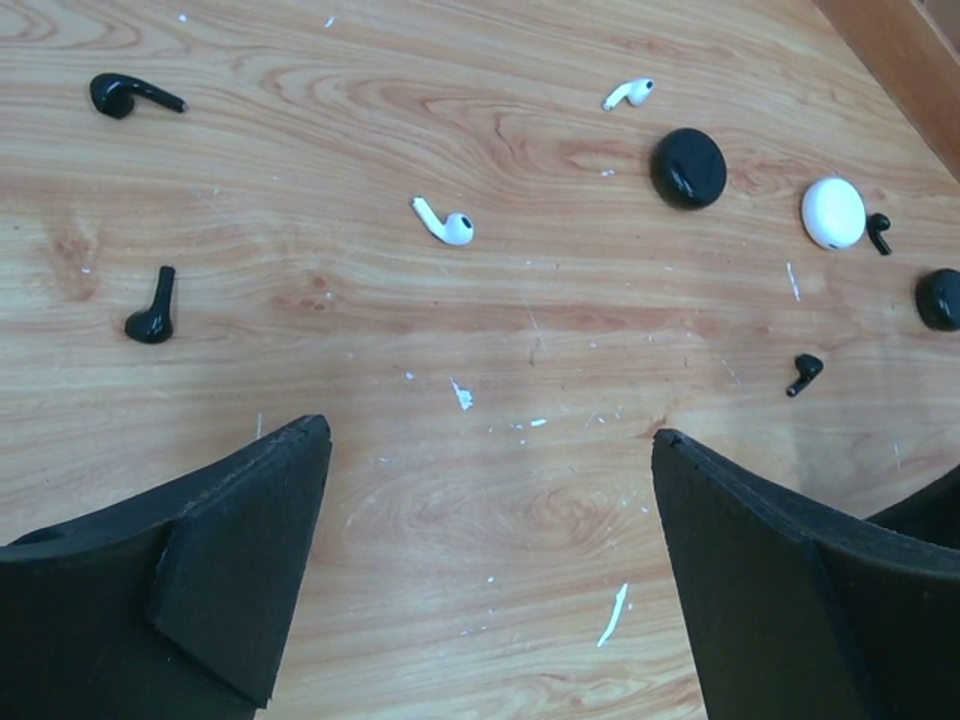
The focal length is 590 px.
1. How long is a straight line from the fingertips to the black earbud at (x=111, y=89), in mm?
The fingertips are 209 mm from the black earbud at (x=111, y=89).
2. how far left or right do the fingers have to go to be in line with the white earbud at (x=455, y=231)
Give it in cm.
Just about 1.9 cm left.
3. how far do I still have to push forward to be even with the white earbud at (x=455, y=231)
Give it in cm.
That'd be 14.7 cm.
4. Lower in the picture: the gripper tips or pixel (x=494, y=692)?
Pixel (x=494, y=692) is lower in the picture.
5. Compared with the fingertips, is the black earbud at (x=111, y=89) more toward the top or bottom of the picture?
The black earbud at (x=111, y=89) is nearer the top of the picture than the fingertips.
